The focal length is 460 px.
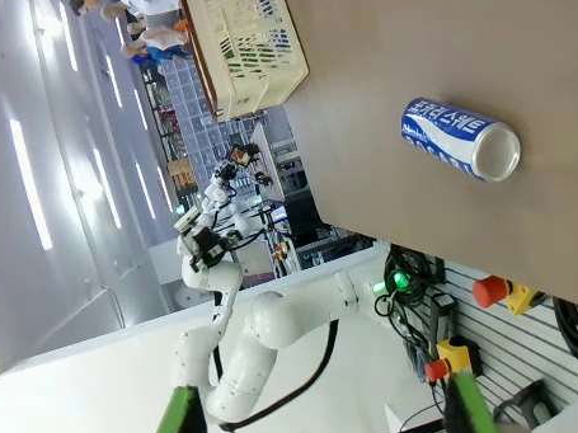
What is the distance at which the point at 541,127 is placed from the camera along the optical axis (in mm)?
336

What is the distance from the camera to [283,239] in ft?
8.407

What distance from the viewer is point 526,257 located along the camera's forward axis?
1.342ft

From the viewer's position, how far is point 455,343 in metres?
0.850

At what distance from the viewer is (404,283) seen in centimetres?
90.2

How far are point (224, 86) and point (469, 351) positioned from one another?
0.678 m

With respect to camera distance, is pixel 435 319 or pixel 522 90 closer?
pixel 522 90

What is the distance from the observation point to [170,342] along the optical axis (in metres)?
1.525

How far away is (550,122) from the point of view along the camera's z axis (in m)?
0.323

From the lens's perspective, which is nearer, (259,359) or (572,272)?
(572,272)

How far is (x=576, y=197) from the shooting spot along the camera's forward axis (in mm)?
320

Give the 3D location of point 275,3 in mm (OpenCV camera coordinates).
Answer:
(-25, -419, 842)

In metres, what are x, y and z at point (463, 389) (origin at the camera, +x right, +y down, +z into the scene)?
(0.048, 0.047, 0.115)

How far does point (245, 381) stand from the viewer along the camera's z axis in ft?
3.127

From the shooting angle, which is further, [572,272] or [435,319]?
[435,319]

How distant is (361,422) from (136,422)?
839 mm

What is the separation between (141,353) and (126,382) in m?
0.136

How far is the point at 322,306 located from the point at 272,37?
573 millimetres

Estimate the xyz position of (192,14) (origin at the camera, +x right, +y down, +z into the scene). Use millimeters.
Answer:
(-182, -391, 821)

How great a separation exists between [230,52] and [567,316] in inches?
27.96

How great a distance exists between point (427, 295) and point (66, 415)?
4.763 ft
